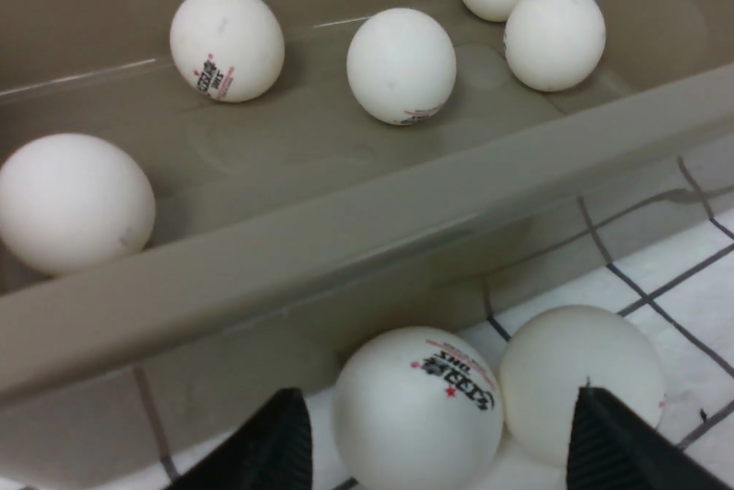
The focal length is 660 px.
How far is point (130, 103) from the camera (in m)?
0.244
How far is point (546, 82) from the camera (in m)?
0.265
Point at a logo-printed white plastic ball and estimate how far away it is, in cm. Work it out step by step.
Location: (226, 35)
Edges: (172, 50), (284, 50)
Apparent size = 284 − 172 = 112 px
Actual size ≈ 3.9 cm
Depth = focal length × actual size ÷ apparent size = 660 × 3.9 ÷ 112 = 23.0 cm
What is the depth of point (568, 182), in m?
0.106
